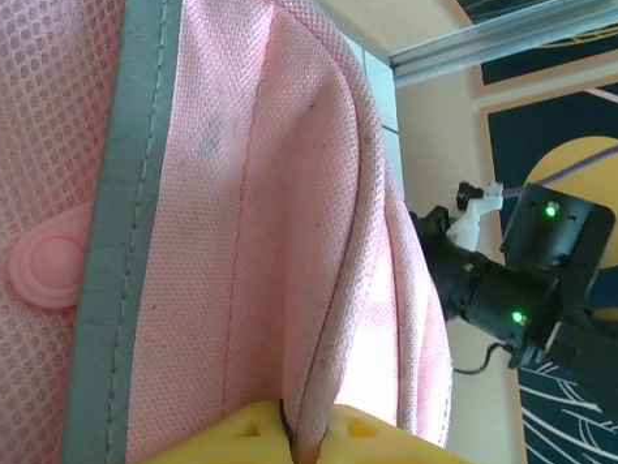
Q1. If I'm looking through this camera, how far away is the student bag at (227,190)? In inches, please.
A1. 4 in

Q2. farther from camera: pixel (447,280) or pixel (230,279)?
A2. Pixel (447,280)

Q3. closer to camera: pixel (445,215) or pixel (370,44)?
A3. Pixel (445,215)

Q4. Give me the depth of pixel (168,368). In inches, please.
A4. 3 in

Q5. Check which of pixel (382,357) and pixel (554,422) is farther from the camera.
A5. Pixel (554,422)

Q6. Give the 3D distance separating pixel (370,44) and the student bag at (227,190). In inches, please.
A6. 27 in

